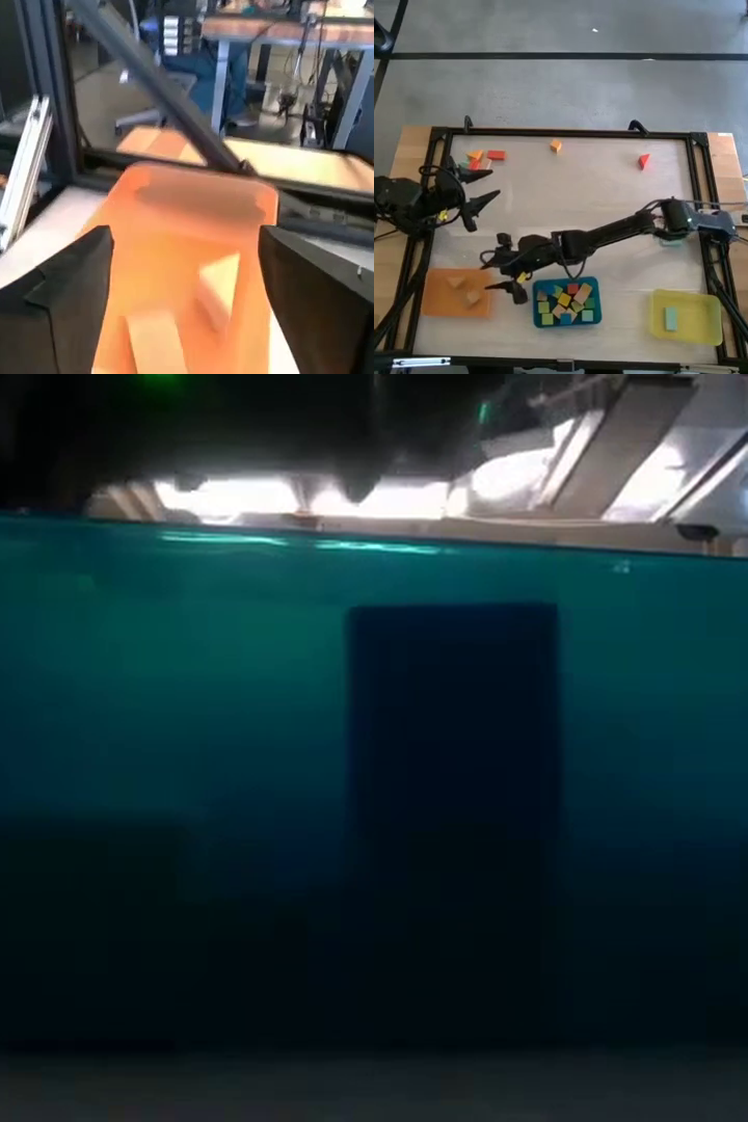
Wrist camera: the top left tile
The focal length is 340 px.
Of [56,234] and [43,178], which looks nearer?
[56,234]

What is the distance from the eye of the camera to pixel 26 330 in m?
0.046

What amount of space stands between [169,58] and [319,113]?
34.46 inches

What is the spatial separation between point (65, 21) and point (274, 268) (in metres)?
0.295

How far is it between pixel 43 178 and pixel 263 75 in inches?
93.24

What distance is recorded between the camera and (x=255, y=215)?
283 millimetres

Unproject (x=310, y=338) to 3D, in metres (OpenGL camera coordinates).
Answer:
(0.028, -0.035, -0.080)

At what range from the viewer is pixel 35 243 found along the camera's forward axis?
29.4cm

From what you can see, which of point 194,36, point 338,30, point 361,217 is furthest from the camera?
point 194,36

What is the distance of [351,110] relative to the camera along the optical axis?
1.539 metres

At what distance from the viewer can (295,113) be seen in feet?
7.282

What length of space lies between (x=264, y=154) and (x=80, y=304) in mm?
402

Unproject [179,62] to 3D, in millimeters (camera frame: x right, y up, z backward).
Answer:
(-48, 700, -1917)

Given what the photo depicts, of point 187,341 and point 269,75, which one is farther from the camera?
point 269,75

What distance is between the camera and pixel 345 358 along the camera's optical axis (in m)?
0.069

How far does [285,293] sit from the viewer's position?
8.9 cm

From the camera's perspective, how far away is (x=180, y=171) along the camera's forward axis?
28.7cm

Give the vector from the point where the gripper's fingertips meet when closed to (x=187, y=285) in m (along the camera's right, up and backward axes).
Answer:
(0.002, -0.055, -0.147)

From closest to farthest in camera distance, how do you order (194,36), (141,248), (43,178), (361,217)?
(141,248) → (361,217) → (43,178) → (194,36)

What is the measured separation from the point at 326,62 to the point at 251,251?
78.38 inches

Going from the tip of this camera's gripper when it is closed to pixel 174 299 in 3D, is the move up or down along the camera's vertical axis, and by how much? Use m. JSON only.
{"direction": "down", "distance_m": 0.063}

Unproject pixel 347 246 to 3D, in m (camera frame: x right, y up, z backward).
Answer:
(0.138, -0.052, -0.309)

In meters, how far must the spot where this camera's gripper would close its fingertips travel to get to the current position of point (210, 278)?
0.135

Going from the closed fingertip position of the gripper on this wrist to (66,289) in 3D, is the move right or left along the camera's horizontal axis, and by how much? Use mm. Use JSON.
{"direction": "left", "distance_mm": 21}

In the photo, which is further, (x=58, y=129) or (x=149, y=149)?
(x=149, y=149)

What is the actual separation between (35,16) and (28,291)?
0.303 metres

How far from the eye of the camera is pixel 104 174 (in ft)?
1.216
